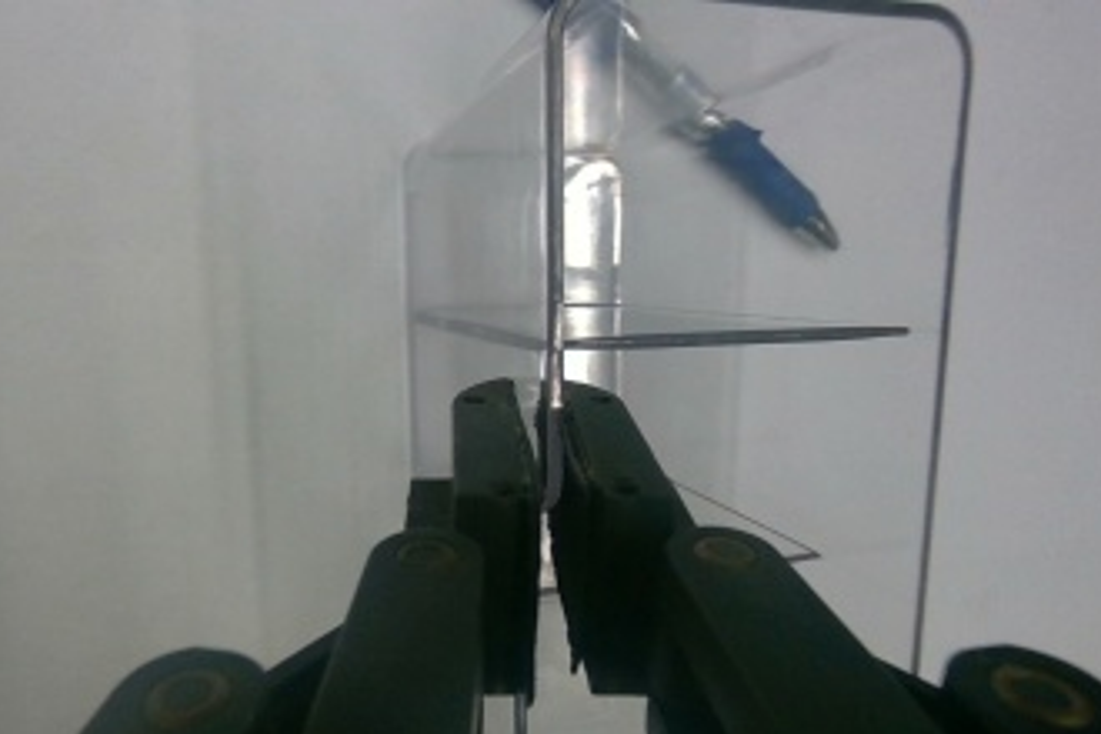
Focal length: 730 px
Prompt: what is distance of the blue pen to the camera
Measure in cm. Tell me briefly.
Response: Depth: 19.0 cm.

